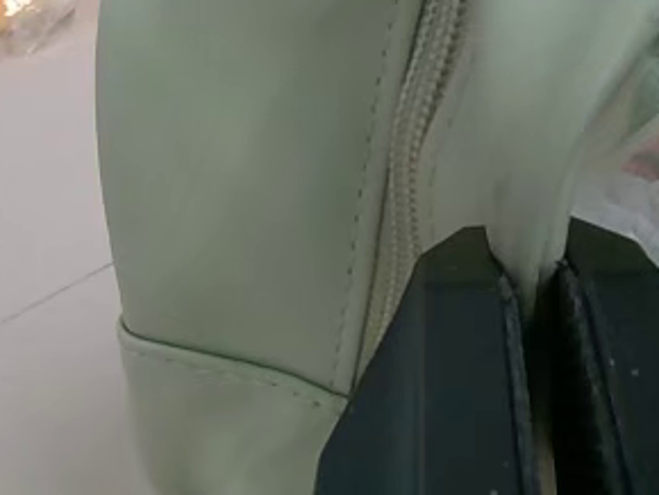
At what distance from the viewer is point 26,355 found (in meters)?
0.262

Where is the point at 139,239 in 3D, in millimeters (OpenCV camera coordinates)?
(-28, -1, 142)

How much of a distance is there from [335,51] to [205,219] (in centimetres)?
3.5

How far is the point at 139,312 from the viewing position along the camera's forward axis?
149mm

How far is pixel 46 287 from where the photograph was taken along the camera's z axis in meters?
0.283

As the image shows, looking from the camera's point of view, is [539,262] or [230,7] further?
[230,7]

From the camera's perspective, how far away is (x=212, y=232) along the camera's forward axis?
0.134 meters

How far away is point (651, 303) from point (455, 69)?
4.0cm

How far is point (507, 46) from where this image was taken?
89mm

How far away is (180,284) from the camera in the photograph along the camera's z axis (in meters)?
0.142

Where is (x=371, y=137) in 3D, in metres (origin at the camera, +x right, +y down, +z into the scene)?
(0.006, -0.014, 0.114)

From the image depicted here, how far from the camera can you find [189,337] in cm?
14.6

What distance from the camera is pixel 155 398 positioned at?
15.8 centimetres

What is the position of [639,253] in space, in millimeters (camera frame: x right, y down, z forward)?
(29, 1, 81)

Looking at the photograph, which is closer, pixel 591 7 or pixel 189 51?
pixel 591 7

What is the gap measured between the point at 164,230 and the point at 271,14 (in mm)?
40

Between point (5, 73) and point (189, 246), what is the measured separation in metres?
0.282

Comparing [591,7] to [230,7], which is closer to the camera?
[591,7]

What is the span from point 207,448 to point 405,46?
3.30 inches

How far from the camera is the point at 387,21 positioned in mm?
106

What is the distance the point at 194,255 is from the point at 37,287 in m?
0.161
